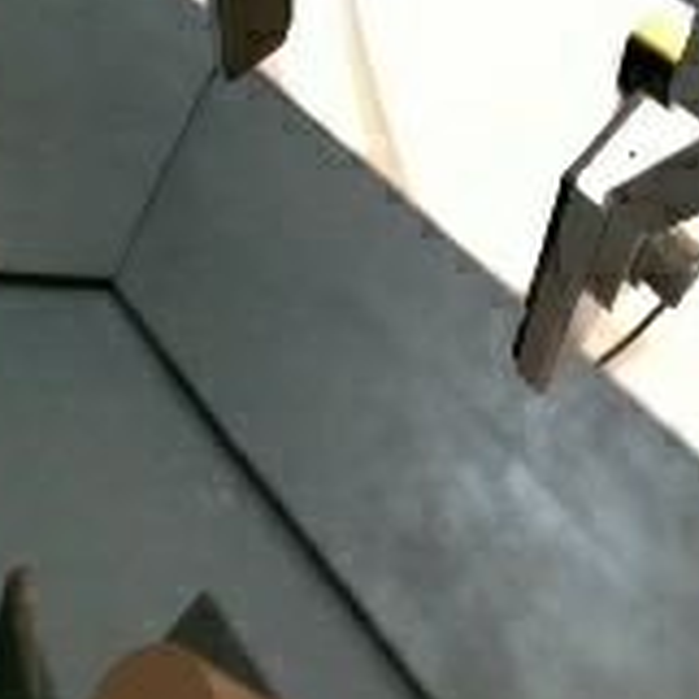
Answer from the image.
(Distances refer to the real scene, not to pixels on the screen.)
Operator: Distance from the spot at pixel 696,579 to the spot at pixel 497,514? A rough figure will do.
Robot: 12 centimetres
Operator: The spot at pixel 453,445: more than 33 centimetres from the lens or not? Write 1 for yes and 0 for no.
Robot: 1
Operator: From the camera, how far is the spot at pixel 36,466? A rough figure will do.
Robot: 35 centimetres
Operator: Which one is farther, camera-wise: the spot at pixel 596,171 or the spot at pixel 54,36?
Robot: the spot at pixel 54,36
